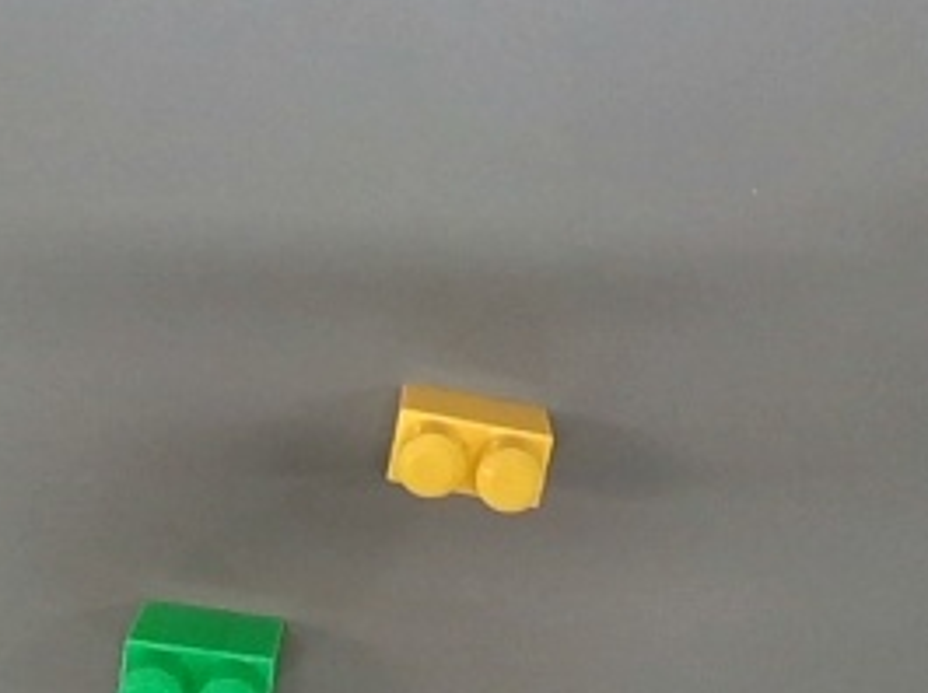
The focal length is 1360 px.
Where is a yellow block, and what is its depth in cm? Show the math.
Location: (456, 442)
Endpoints: (393, 436), (548, 463)
Size in the image = √((548 − 393)² + (463 − 436)²) = 157 px
True size ≈ 6.2 cm
Depth = focal length × true size / size in the image = 1360 × 6.2 / 157 = 53.7 cm
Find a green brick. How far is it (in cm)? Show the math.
Location: (201, 663)
Endpoints: (125, 660), (275, 680)
Size in the image = √((275 − 125)² + (680 − 660)²) = 151 px
True size ≈ 6.2 cm
Depth = focal length × true size / size in the image = 1360 × 6.2 / 151 = 55.8 cm
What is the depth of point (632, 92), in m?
0.551
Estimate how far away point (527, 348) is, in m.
0.571
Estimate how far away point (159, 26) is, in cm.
54.7
